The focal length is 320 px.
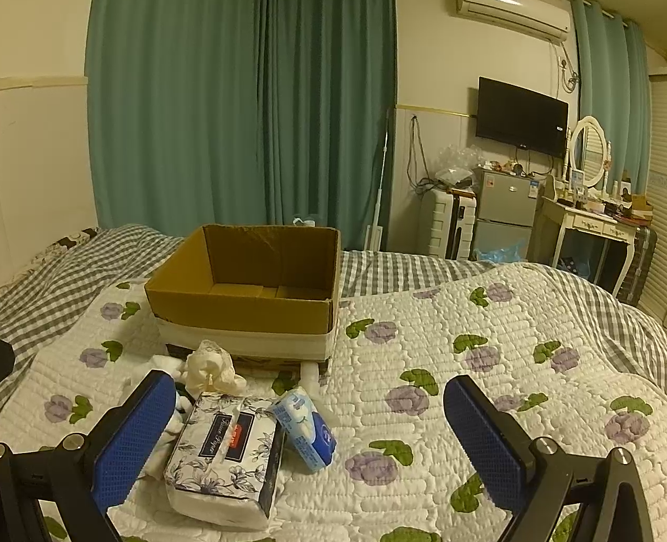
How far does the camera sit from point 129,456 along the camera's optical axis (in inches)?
2.51

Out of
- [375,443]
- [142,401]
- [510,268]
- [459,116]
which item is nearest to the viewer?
[142,401]

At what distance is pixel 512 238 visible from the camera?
169.4 centimetres

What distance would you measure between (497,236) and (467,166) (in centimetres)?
44.1

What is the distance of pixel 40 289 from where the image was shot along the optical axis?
44.1 cm

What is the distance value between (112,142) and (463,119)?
1.955 m

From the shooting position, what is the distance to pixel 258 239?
0.462 m

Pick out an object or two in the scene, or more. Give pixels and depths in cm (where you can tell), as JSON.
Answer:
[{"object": "tissue pack", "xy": [228, 459], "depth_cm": 19.6}, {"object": "cardboard box", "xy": [249, 291]}, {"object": "small blue-and-white packet", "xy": [306, 427], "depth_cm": 23.6}]

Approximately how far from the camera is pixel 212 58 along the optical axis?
4.118 ft

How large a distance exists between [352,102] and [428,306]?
1.928m

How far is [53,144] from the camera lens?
1.722 ft

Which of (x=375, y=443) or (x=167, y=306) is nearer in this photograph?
(x=375, y=443)

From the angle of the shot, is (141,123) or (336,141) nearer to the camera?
(141,123)

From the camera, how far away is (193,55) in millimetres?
1100

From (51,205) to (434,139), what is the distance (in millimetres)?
2042

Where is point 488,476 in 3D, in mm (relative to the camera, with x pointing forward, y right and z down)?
(67, 44, 56)

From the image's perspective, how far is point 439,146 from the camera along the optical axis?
1.922 m

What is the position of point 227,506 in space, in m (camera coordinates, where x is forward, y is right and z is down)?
(0.168, -0.070, 0.161)
